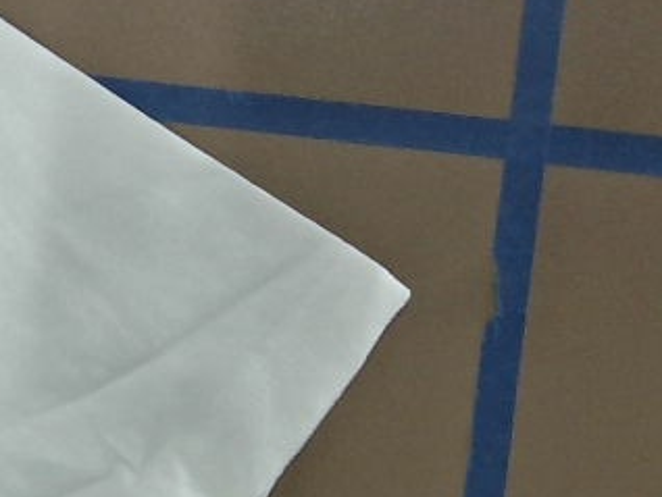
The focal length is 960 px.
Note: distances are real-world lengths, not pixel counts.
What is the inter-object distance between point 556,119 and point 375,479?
102mm

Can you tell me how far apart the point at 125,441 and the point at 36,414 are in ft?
0.08

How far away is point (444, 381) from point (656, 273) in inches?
2.32

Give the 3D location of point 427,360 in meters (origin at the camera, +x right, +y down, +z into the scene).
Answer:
(0.024, 0.028, 0.246)

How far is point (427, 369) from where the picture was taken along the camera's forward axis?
0.25m

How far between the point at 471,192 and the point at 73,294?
0.10 metres

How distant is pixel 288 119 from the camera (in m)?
0.25

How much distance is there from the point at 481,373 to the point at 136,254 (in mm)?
93

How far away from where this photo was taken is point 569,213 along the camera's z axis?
0.25 m

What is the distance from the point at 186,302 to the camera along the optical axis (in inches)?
9.63

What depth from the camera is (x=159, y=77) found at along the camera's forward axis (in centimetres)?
24.7

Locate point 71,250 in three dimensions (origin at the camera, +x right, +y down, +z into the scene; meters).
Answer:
(-0.067, 0.000, 0.244)

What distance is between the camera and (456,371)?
246 mm

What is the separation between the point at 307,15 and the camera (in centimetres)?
24.9

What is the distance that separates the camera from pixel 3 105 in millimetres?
245

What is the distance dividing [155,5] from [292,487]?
5.10 inches

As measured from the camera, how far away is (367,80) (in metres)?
0.25

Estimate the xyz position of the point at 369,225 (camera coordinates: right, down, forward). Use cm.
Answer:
(1.0, -0.6, 24.7)
